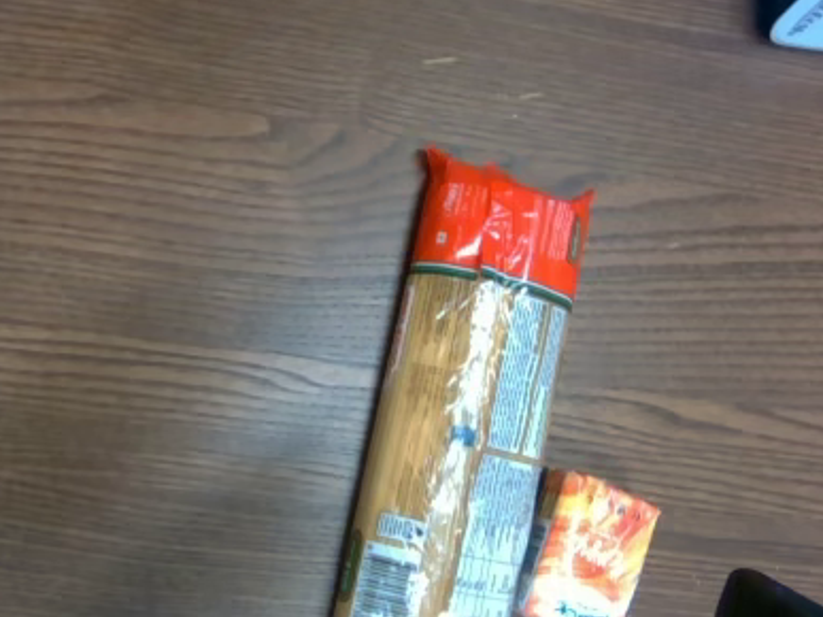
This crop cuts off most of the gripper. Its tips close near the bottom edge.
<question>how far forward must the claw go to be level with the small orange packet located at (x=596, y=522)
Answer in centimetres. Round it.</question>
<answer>20</answer>
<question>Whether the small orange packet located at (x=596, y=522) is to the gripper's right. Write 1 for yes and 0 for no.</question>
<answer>1</answer>
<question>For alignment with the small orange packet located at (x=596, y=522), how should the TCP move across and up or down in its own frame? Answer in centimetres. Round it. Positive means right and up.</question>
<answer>[12, -14]</answer>
